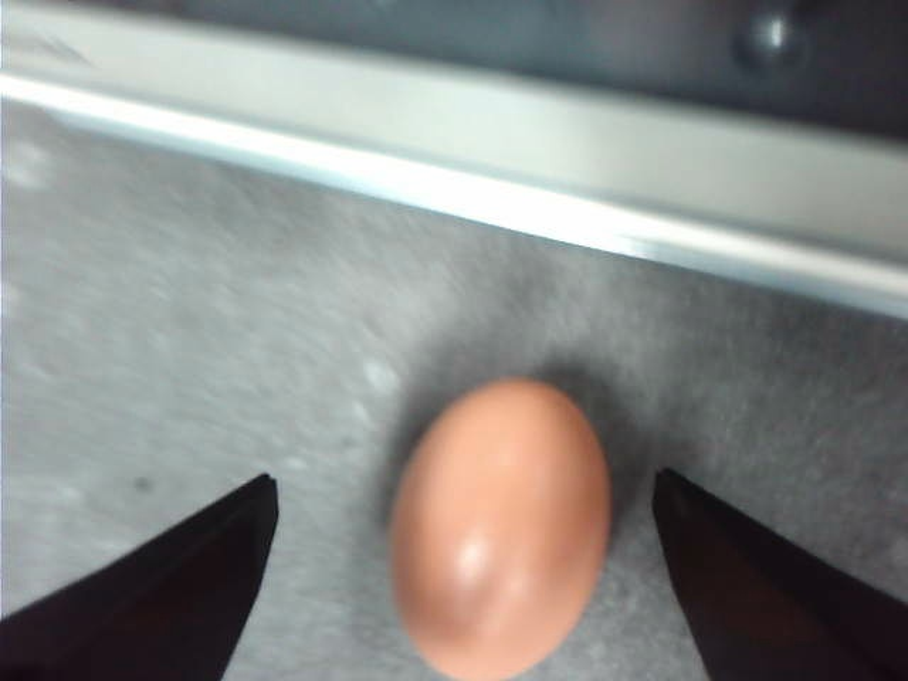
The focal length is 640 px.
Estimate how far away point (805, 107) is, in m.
0.140
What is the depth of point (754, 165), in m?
0.106
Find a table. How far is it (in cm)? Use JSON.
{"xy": [186, 342], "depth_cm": 17.8}
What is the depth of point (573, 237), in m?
0.144
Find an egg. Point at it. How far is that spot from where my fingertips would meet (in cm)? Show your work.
Where the fingertips would meet: pixel (470, 491), depth ≈ 12.3 cm
Egg: pixel (500, 529), depth ≈ 12.0 cm
Forward = object depth - fingertip depth = 12.0 - 12.3 = -0.3 cm
Right of the fingertips ≈ 0.6 cm
Down from the fingertips ≈ 0.6 cm
Total distance = sqrt(forward^2 + right^2 + down^2) = sqrt((-0.3)^2 + 0.6^2 + 0.6^2) = 0.9 cm
